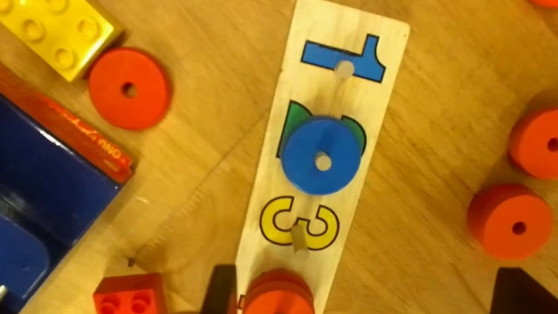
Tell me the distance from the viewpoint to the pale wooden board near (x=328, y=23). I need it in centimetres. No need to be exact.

22 centimetres

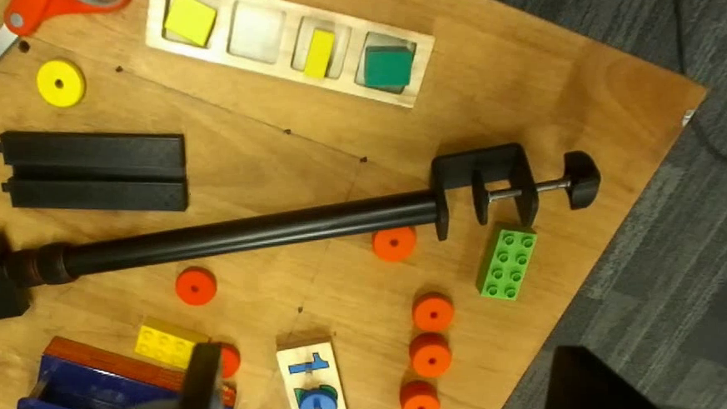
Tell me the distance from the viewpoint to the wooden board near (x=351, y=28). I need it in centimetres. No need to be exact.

47 centimetres

